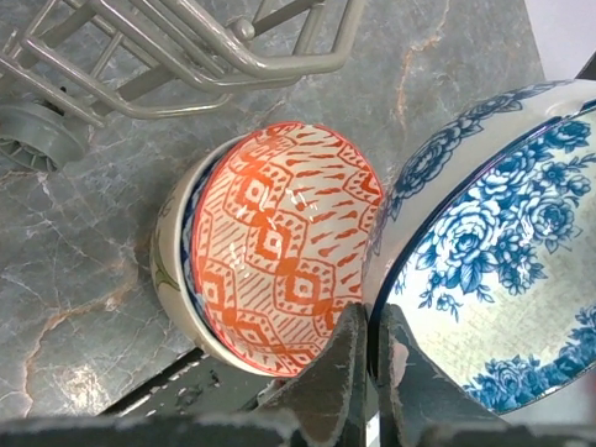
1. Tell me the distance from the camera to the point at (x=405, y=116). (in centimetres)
44.9 cm.
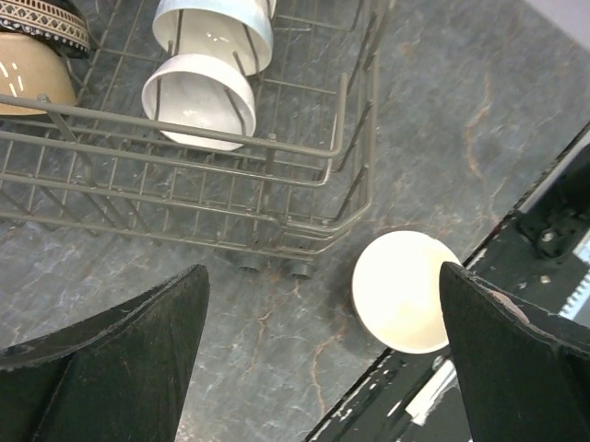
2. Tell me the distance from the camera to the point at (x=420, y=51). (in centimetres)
56.8 cm.
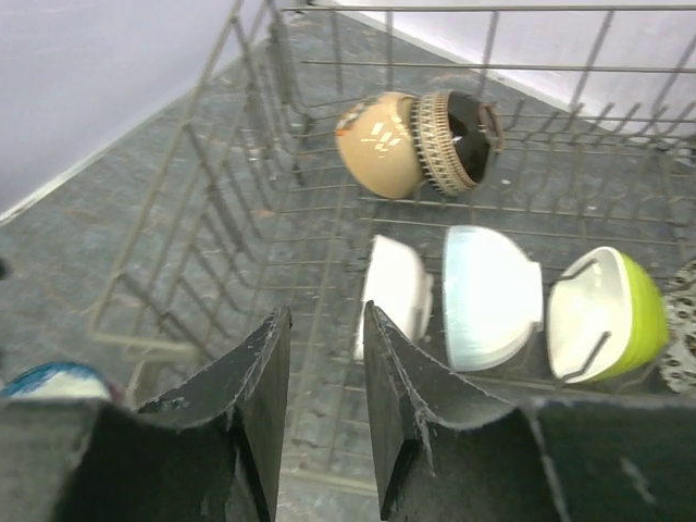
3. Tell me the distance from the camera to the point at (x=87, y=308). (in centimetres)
52.4 cm.
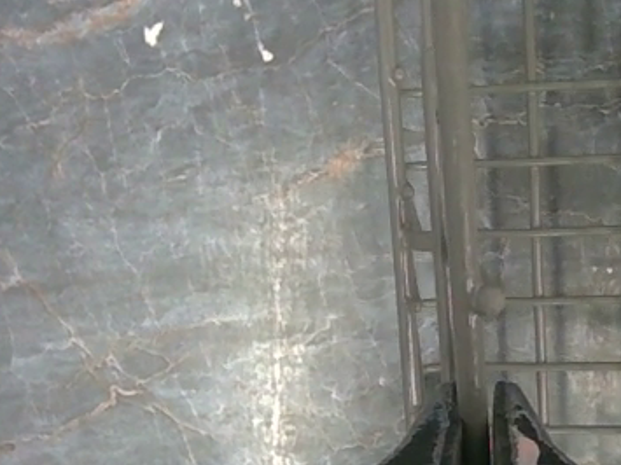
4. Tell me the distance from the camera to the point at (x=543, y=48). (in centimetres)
33.5 cm.
